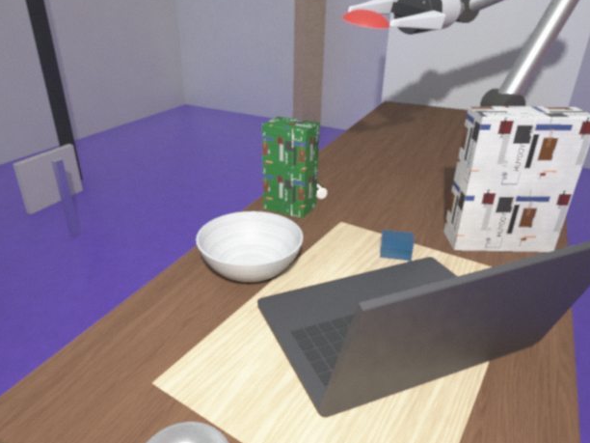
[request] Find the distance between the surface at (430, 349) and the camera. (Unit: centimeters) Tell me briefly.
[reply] The surface at (430, 349) lies at roughly 45.9 centimetres from the camera.
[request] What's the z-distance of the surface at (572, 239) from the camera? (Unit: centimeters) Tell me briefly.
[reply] The camera is separated from the surface at (572, 239) by 237.6 centimetres.
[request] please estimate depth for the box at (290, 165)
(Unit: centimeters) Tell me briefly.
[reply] The z-distance from the camera to the box at (290, 165) is 83.5 centimetres.
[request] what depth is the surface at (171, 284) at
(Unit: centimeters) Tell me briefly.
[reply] The surface at (171, 284) sits 68.0 centimetres from the camera.
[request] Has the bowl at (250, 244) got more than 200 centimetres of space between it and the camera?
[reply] No
